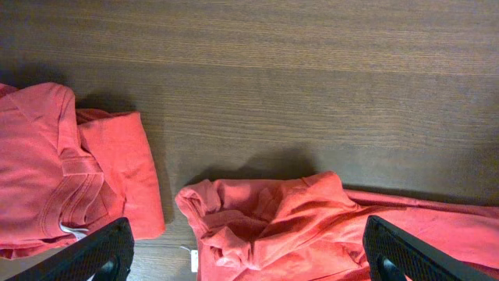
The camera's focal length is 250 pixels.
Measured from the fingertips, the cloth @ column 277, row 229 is 22.6 centimeters away.
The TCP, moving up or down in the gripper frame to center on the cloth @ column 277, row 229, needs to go 15.8 centimeters down.
